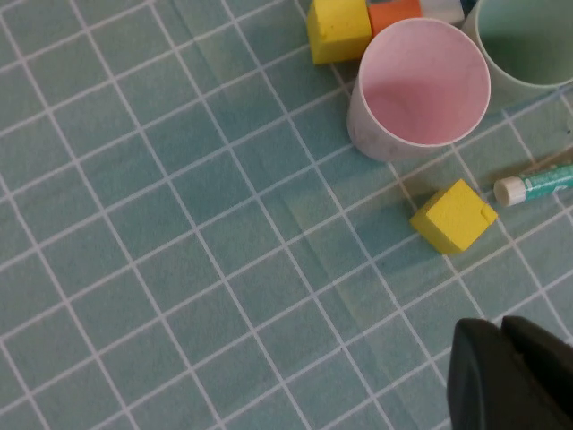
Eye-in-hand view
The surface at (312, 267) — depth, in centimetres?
about 38.1 centimetres

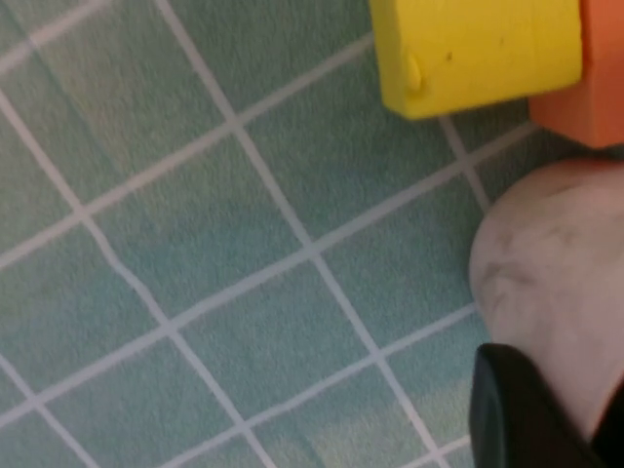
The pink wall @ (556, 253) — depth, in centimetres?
about 11.2 centimetres

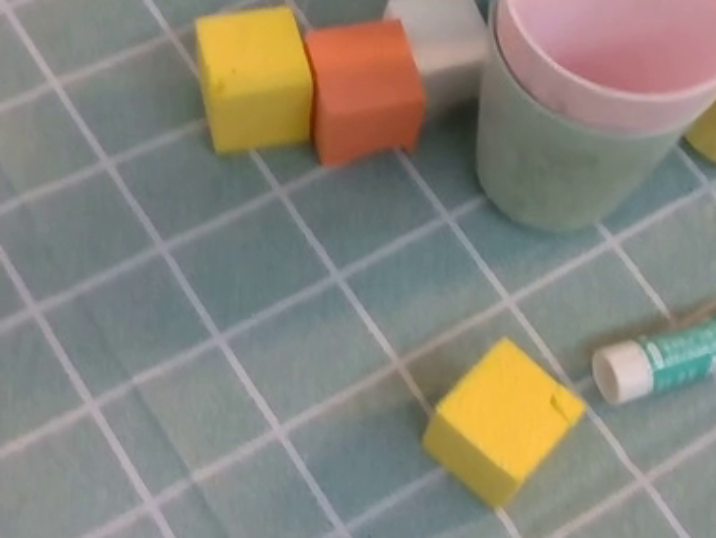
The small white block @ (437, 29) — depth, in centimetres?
about 43.4 centimetres

